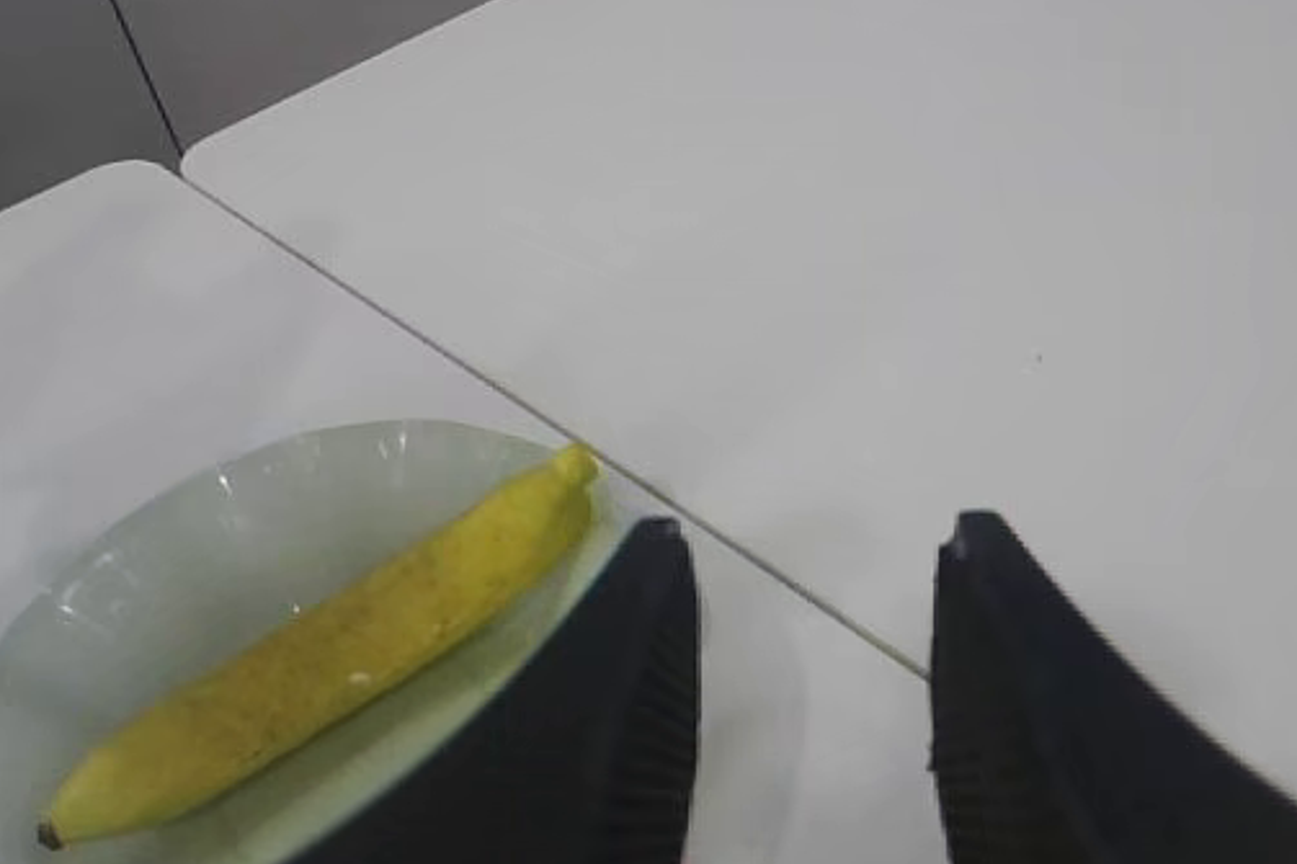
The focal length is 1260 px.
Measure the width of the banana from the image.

Around 0.038 meters

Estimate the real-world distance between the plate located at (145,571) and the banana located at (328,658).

Around 0.081 meters

